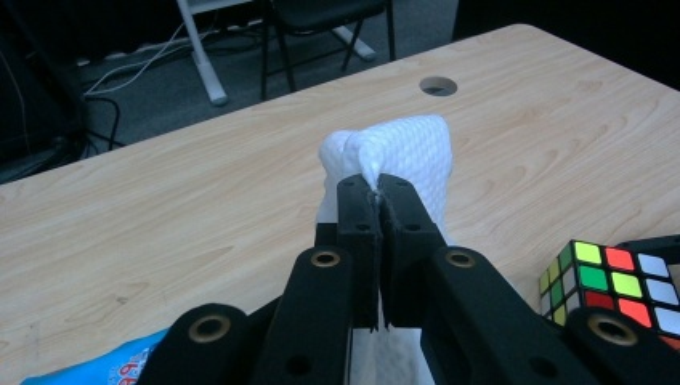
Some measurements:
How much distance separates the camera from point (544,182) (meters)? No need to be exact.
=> 0.34 m
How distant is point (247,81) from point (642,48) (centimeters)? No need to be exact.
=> 139 cm
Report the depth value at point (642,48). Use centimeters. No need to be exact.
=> 85 cm
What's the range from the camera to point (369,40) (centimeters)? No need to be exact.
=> 175 cm
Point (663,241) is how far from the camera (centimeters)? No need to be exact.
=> 24 cm
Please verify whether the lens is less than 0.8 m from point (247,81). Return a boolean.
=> False
